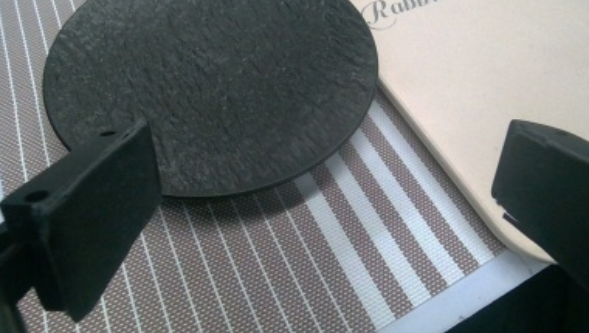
Input: Relative to point [516, 332], how far back does point [45, 27] sit, in cm?
Output: 9.3 centimeters
Input: Relative to point [329, 211], how far back does point [19, 42] sit, in cm?
Output: 5.8 centimeters
Input: Relative to point [304, 214], how far back does point [203, 11] sit, in cm?
Output: 5.9 centimeters
Input: depth from camera for point [76, 30]
(in cm)
Output: 22.5 centimeters
Input: How far off is point [45, 27] from point [203, 11], in cm?
Output: 12.1 centimeters
Input: If you stretched a string from point [76, 30] straight to point [19, 42], how long would it be, in cm?
Output: 6.1 centimeters
Input: Roughly how far is point [516, 332] from point [329, 211] in the actual scene, in cm?
Output: 11.1 centimeters
